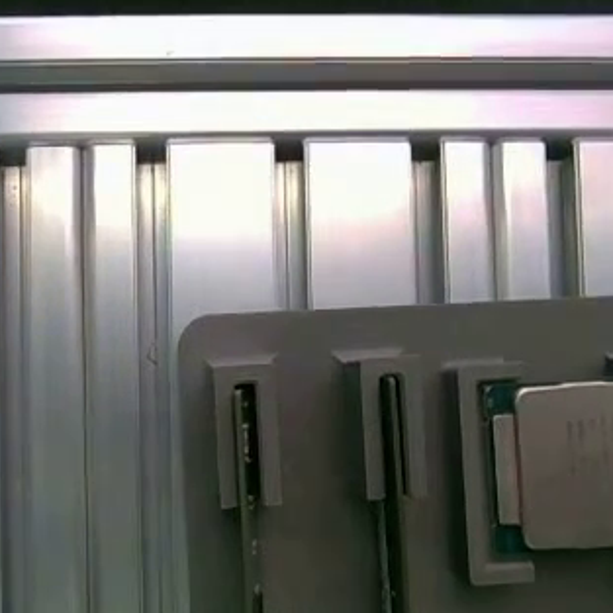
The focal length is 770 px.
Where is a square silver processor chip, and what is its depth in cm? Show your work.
Location: (588, 443)
Endpoints: (585, 382), (594, 547)
Apparent span = √((594 − 585)² + (547 − 382)²) = 165 px
Physical span ≈ 4.3 cm
Depth = focal length × physical span ÷ apparent span = 770 × 4.3 ÷ 165 = 20.1 cm
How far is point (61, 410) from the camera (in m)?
0.217
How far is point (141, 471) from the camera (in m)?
0.217
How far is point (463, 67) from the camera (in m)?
0.225
